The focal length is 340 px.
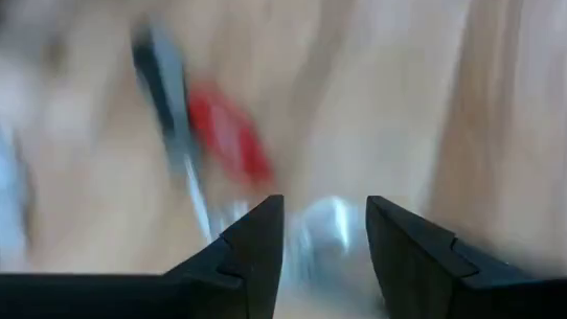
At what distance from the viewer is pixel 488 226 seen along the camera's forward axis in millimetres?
161

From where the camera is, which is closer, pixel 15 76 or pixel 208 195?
pixel 208 195

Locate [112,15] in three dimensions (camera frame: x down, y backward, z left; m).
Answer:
(-0.107, -0.252, 0.127)

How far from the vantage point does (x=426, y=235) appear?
0.074 meters

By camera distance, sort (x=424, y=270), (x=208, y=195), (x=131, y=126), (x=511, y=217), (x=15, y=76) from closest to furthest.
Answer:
(x=424, y=270) < (x=511, y=217) < (x=208, y=195) < (x=131, y=126) < (x=15, y=76)

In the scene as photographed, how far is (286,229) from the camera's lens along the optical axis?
18.3 cm

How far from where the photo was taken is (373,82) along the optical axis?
0.633 feet

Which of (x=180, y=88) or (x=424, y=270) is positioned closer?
(x=424, y=270)

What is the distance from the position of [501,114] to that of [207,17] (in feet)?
0.628

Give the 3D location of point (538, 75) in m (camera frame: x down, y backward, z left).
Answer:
(-0.044, -0.173, -0.135)

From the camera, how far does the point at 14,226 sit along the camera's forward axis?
220mm

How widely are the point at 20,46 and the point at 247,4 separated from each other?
0.184 metres

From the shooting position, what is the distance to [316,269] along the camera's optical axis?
171 mm

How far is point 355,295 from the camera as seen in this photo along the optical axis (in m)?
0.166

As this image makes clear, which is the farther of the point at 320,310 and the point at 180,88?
the point at 180,88

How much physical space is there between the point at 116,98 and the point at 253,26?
4.12 inches

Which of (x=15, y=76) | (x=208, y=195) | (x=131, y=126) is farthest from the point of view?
(x=15, y=76)

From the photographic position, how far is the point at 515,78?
0.175m

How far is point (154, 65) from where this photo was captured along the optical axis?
200 millimetres

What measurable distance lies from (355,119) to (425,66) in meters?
0.050

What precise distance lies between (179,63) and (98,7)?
0.301 ft

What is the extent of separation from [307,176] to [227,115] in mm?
60

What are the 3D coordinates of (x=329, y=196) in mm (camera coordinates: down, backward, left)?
(20, -183, -25)
